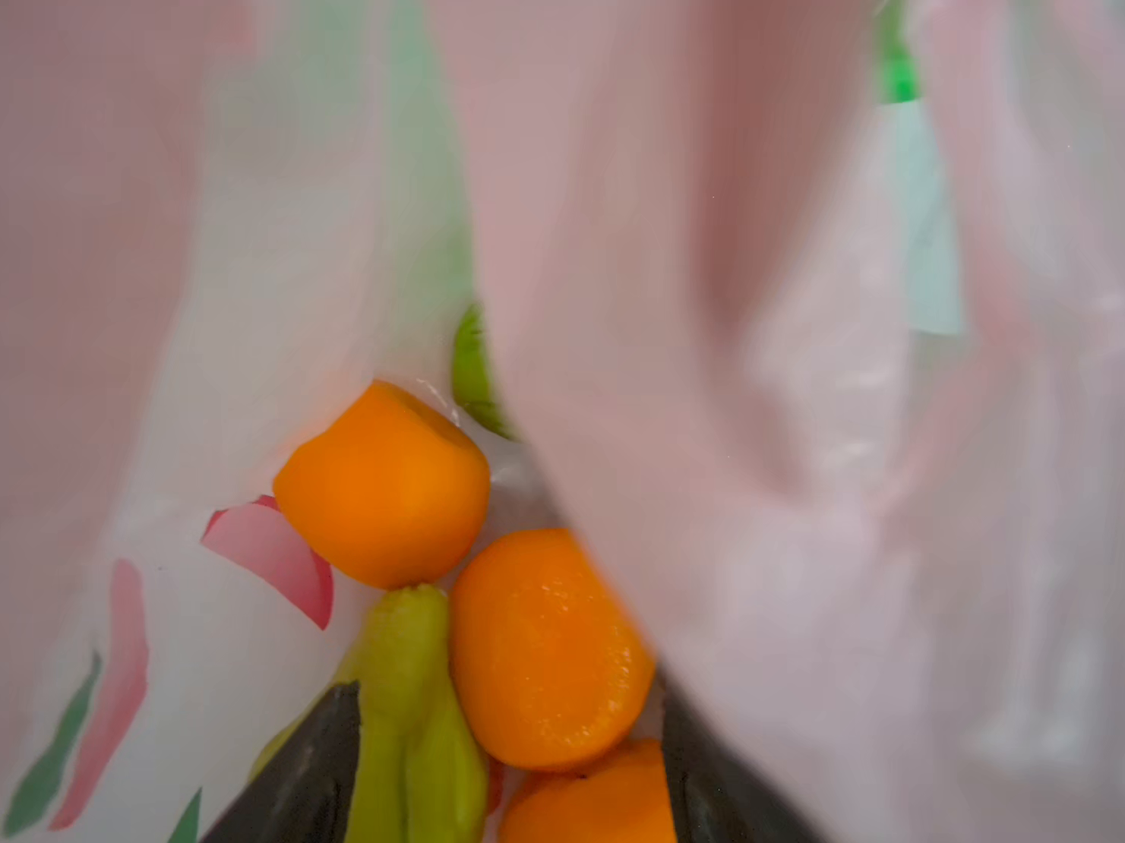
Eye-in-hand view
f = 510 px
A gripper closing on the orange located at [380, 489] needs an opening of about 0.060 meters.
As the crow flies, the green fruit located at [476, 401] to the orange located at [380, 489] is 0.060 meters.
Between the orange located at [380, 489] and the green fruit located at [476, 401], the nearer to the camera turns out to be the orange.
